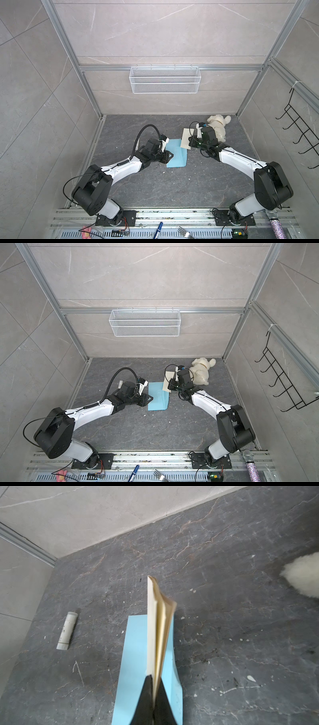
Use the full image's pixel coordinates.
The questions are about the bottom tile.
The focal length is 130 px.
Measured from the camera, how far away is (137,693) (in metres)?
0.235

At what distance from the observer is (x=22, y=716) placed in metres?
0.352

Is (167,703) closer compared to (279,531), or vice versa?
(167,703)

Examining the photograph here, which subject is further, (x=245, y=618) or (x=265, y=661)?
(x=245, y=618)

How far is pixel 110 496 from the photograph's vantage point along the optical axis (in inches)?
14.04

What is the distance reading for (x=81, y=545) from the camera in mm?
528

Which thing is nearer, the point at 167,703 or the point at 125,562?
the point at 167,703

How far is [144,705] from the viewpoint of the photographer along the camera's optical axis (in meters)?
0.066

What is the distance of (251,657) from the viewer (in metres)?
0.187

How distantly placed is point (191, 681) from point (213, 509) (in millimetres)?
327

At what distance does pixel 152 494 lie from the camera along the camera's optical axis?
0.344 metres

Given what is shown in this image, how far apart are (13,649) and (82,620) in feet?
1.404

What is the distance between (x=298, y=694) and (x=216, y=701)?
8.9cm

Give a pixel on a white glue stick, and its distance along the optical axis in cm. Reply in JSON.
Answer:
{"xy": [67, 632], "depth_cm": 35.7}

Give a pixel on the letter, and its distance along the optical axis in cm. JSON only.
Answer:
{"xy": [158, 626], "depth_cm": 9.3}

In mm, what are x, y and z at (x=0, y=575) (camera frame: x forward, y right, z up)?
(501, -627, 112)

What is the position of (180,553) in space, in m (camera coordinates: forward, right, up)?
(0.298, 0.046, 0.108)

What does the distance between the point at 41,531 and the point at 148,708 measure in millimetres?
703

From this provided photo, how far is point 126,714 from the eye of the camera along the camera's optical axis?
0.759 ft
